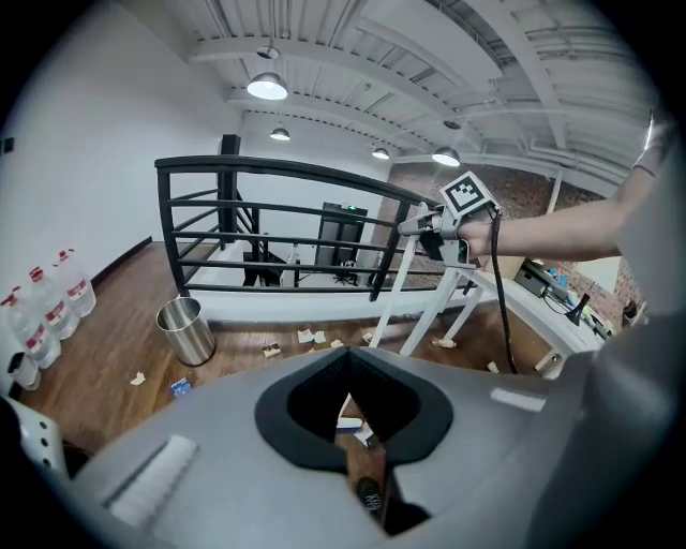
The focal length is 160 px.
Can you tell if pixel (x=281, y=324) is more than 260 centimeters away from the camera? Write 1 for yes and 0 for no. -> 0
Camera distance of pixel (x=383, y=250)? -> Pixel (x=383, y=250) appears at a camera distance of 111 centimeters.
From where this photo was taken, how far away is pixel (x=416, y=139)? -> The distance between the camera and pixel (x=416, y=139) comes out to 376 centimeters.
